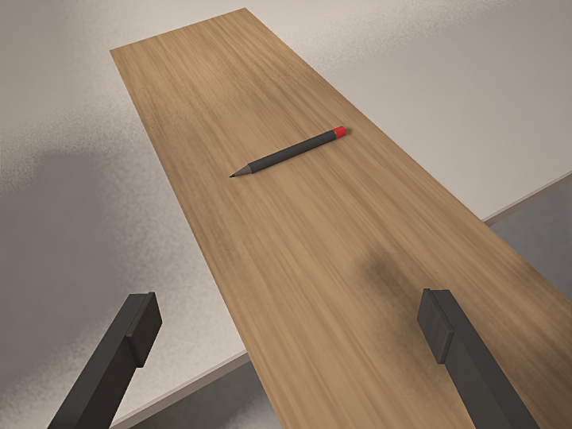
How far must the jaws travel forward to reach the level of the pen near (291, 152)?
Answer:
219 mm ahead.
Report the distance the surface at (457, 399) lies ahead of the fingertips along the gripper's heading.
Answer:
30 mm.
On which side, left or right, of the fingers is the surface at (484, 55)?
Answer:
Right, I think.
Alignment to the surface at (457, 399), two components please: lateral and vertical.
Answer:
Roughly 107 mm to the right and 107 mm down.
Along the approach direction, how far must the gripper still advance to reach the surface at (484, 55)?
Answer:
About 363 mm, forward only.
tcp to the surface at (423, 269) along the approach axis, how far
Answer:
About 109 mm, forward only.
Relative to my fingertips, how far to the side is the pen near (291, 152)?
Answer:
For the pen near (291, 152): 5 mm to the right.
